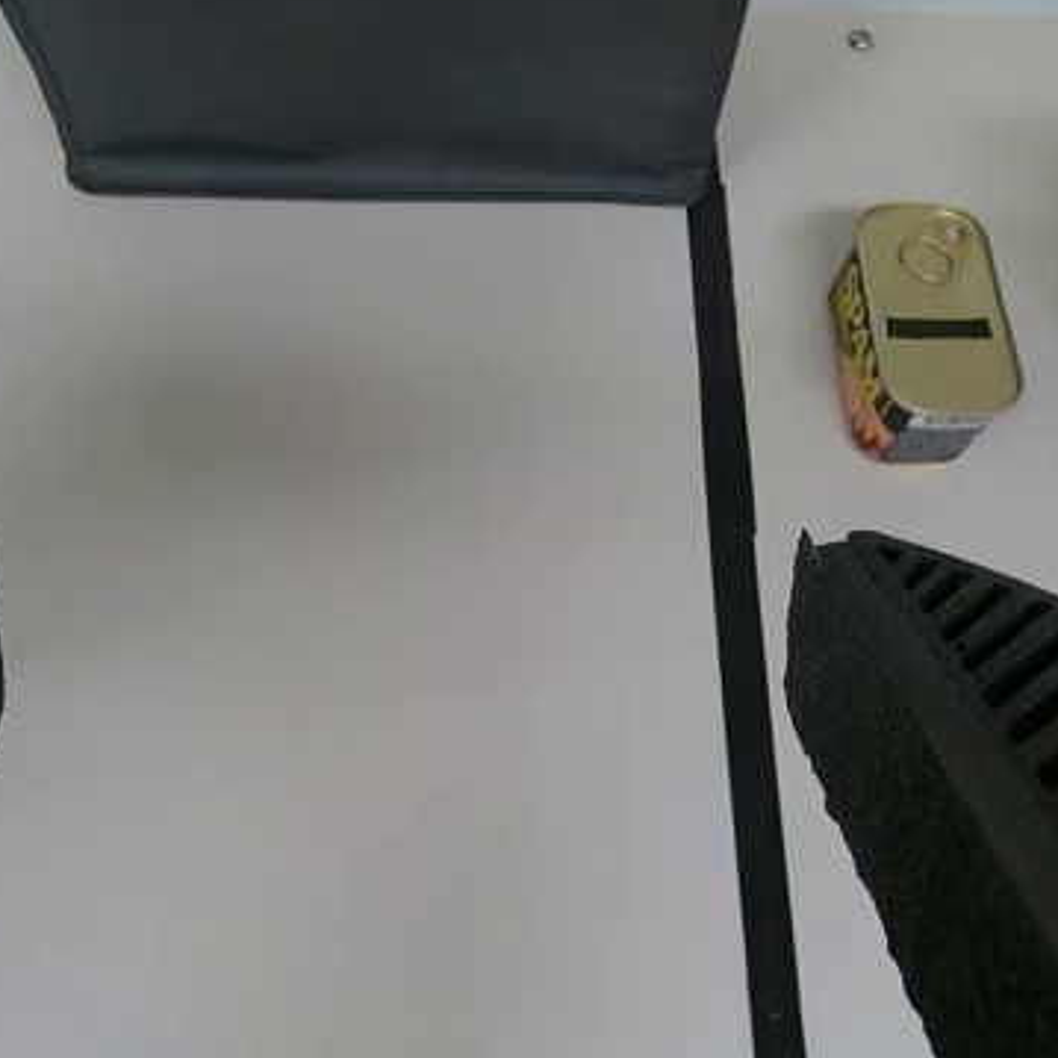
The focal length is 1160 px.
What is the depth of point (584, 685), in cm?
44.8
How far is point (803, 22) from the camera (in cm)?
60.2
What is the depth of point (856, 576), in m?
0.103
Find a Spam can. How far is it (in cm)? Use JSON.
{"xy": [923, 331], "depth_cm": 46.4}
